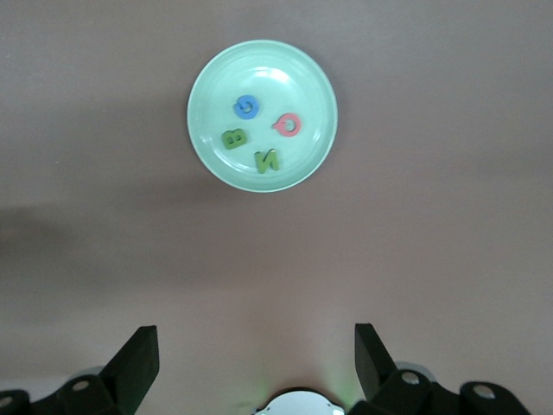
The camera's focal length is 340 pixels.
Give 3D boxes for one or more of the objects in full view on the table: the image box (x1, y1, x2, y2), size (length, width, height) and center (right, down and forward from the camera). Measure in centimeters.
- mint green plate: [188, 40, 338, 192], [19.3, 19.2, 2.2], [-1.8, -11.9, 45.6] cm

